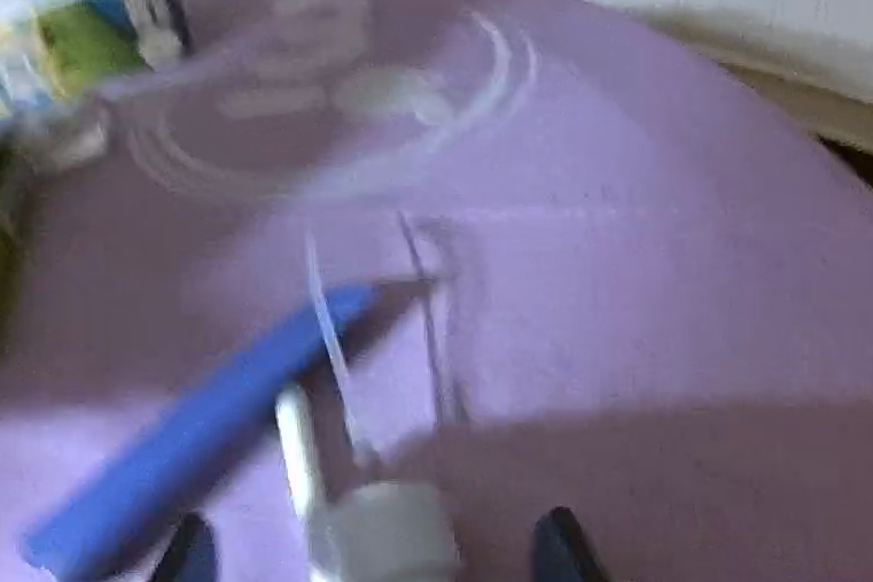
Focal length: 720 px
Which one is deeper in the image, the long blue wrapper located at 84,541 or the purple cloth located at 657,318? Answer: purple cloth
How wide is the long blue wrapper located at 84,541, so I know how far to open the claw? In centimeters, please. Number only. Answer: 1.6
